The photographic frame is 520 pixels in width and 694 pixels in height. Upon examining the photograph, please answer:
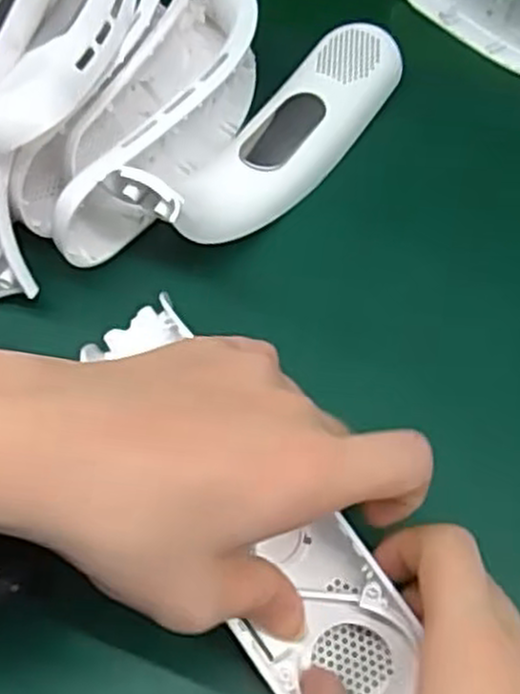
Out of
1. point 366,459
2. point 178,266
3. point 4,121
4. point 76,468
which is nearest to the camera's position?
point 76,468

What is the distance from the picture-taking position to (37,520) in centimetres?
21.3

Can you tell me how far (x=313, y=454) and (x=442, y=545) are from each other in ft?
0.179

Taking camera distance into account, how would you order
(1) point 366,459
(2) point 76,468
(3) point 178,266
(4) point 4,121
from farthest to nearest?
(3) point 178,266 > (4) point 4,121 > (1) point 366,459 > (2) point 76,468

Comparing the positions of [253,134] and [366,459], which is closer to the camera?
[366,459]

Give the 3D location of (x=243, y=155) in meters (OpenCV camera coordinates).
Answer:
(-0.008, -0.099, 0.387)

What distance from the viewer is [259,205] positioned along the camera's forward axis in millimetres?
374

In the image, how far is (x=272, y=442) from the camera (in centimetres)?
23.1

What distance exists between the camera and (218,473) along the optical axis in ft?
0.732

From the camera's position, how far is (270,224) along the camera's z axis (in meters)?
0.384

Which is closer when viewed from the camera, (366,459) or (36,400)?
(36,400)

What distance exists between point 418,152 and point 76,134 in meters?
0.180

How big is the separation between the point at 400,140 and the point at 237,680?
27.8 cm

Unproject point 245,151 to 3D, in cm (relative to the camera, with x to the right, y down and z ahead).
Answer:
(-0.7, -10.1, 38.7)

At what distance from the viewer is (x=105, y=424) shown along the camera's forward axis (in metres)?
0.216

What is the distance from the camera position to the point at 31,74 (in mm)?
346

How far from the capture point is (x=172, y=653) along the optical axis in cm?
29.4

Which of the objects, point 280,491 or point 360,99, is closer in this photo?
point 280,491

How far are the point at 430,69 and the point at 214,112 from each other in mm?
138

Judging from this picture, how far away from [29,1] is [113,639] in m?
0.301

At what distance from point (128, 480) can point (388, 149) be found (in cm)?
26.5

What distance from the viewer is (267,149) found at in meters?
0.384

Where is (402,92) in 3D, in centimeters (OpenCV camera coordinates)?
(8.1, -14.6, 41.9)
